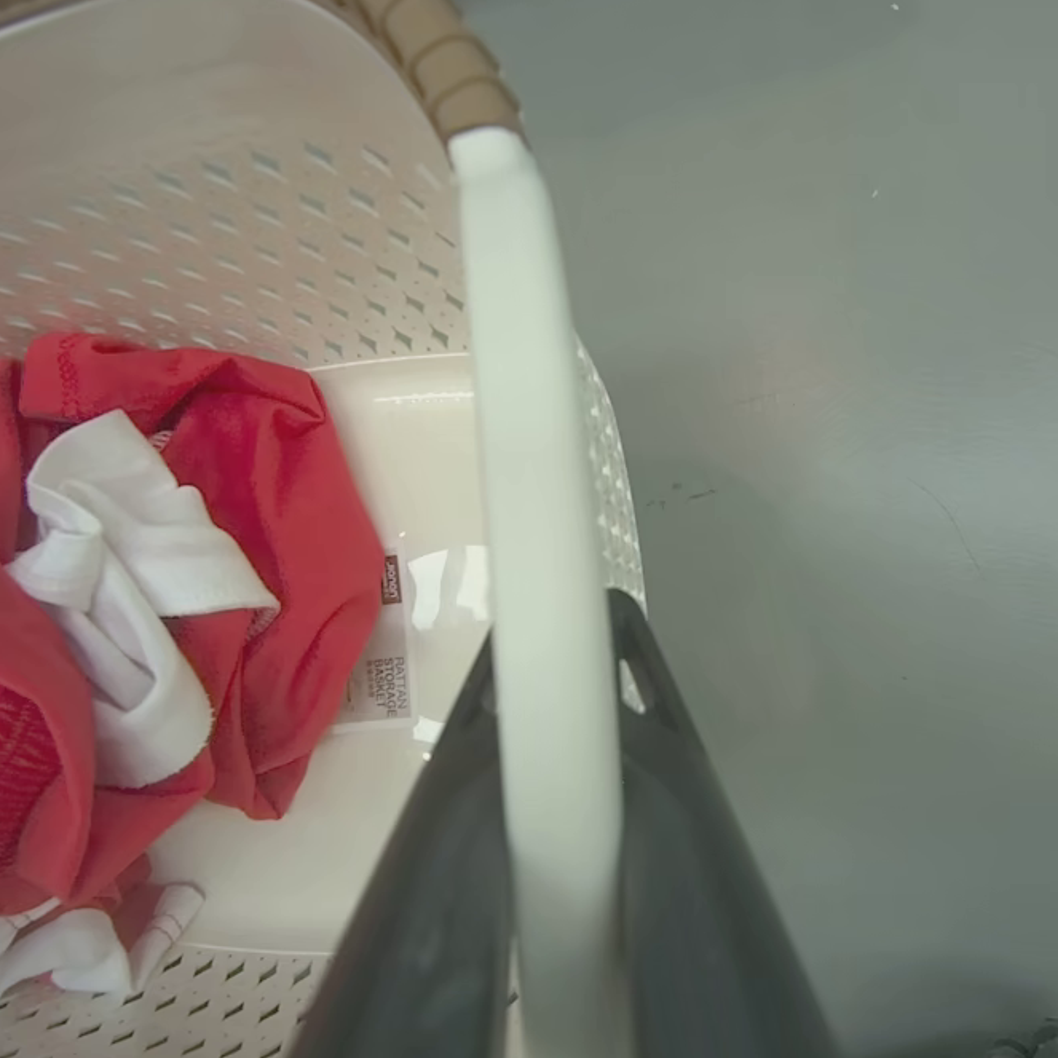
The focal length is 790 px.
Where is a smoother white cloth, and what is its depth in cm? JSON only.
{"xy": [136, 560], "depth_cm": 19.4}
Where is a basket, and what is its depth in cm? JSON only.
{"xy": [179, 150], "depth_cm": 15.5}
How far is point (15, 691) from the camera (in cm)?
17.5
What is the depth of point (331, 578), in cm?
22.3
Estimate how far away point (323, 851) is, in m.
0.250
